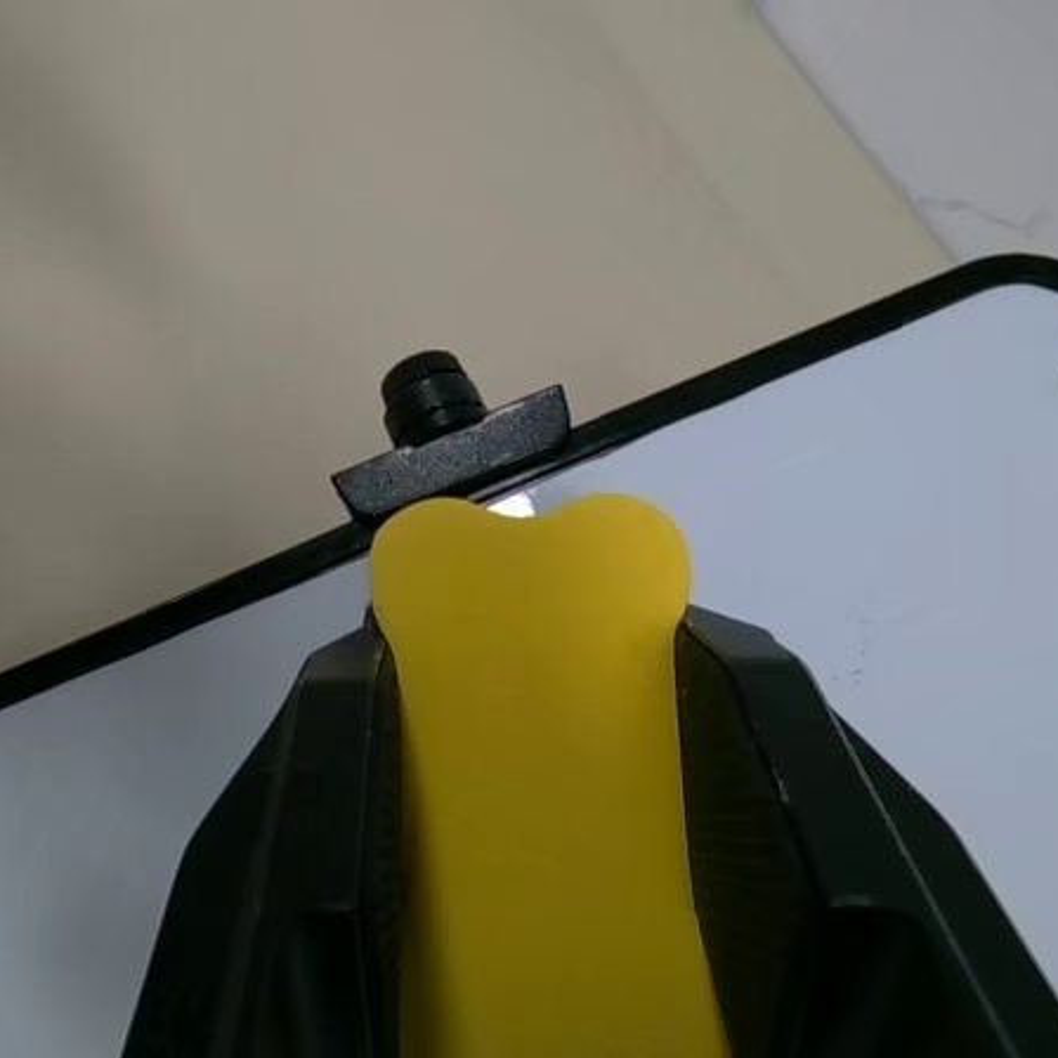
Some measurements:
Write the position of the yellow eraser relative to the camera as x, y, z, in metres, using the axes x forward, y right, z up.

(0.089, 0.010, -0.020)

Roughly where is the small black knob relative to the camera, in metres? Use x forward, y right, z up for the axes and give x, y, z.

(0.120, 0.000, 0.023)

